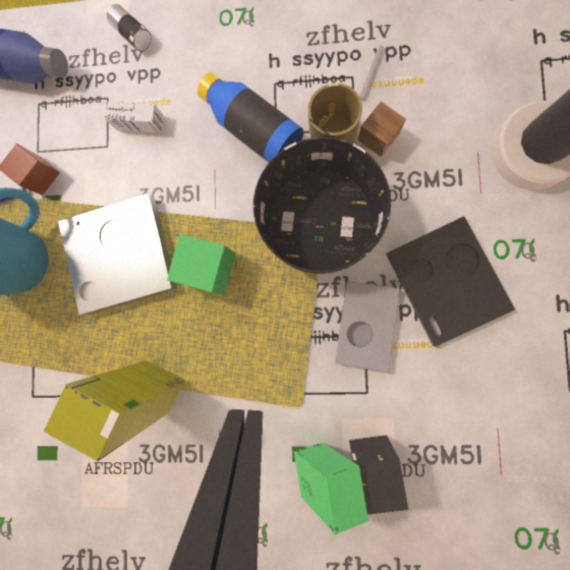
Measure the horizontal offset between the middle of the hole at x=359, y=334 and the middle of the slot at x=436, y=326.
8.2 cm
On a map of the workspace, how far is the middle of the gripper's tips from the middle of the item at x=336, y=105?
23.8 cm
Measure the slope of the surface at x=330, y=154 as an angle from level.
84 degrees
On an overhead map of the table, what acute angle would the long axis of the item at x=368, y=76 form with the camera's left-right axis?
69 degrees
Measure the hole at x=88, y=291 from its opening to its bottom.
0.4 cm
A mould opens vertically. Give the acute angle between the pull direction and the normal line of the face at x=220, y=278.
89 degrees
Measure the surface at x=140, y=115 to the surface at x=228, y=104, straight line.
11.1 cm
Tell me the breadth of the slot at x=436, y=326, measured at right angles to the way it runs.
0.8 cm
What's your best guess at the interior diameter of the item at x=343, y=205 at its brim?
13.0 cm
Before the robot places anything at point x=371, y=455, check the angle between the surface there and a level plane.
90 degrees
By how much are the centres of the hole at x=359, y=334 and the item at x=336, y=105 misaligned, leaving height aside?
22.9 cm
